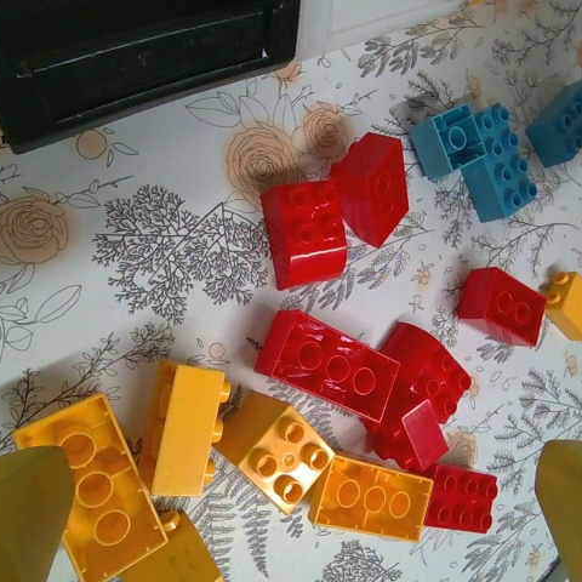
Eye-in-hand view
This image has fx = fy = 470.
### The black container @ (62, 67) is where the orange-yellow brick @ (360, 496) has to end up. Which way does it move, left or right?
Left

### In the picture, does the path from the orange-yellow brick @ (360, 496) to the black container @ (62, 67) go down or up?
Up

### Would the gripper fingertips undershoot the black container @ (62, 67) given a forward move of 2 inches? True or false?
True

